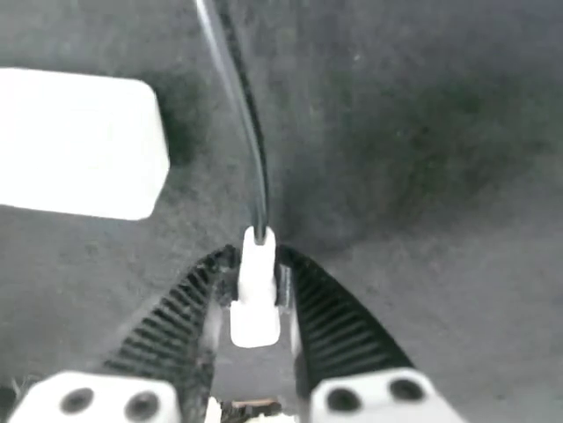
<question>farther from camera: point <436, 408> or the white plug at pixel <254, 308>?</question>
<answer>The white plug at pixel <254, 308> sits farther back.</answer>
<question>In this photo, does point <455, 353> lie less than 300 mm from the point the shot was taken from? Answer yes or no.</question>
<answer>Yes.</answer>
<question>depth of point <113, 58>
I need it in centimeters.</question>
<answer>Looks like 9.2 cm.</answer>
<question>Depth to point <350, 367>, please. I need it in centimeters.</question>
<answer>Roughly 8.3 cm.</answer>
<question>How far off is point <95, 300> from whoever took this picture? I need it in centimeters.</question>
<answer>Roughly 17.4 cm from the viewpoint.</answer>
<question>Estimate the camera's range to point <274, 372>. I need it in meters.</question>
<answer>About 0.213 m.</answer>
